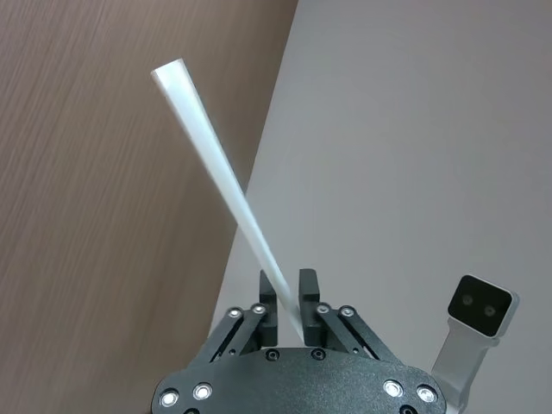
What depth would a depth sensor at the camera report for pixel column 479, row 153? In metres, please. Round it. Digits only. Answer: 0.68
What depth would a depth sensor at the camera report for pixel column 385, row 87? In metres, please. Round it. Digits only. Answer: 0.78
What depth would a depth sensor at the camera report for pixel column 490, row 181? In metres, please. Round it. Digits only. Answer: 0.66
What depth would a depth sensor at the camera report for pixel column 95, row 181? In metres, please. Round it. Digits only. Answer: 0.41
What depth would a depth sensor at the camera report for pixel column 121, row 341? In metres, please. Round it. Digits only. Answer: 0.52
